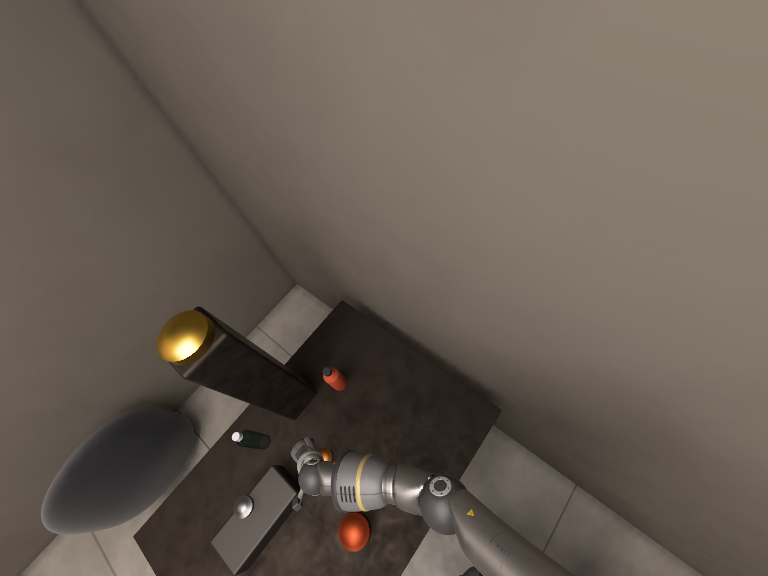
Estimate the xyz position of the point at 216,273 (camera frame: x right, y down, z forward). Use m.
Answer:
(-0.799, -0.069, 1.614)

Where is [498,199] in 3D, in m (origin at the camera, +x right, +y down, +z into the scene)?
(0.152, -0.117, 0.449)

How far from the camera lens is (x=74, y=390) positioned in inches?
53.32

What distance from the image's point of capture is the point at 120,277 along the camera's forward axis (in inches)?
50.39

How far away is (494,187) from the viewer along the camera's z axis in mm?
438

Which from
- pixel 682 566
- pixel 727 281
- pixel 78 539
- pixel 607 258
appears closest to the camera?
pixel 727 281

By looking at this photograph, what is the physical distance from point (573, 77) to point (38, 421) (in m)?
1.933

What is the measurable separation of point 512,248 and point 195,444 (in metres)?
1.909

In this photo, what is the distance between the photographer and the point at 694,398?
50.2cm

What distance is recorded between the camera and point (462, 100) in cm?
37.0

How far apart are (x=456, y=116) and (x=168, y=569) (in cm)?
139.4

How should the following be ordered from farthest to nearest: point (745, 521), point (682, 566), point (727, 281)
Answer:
point (682, 566) → point (745, 521) → point (727, 281)

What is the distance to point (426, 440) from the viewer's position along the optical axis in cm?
105.5

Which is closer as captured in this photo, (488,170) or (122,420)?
(488,170)

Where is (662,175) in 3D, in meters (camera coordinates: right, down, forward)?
(0.246, -0.099, 0.299)

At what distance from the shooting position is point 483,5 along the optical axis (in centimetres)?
28.7

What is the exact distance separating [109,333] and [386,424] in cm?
116.3

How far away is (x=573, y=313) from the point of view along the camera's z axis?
0.533m

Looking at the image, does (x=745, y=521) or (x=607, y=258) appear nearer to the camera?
(x=607, y=258)

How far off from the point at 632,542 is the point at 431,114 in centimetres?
173.0

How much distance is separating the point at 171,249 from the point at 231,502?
971mm

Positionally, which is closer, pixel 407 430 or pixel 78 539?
pixel 407 430

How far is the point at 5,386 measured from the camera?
116.0cm
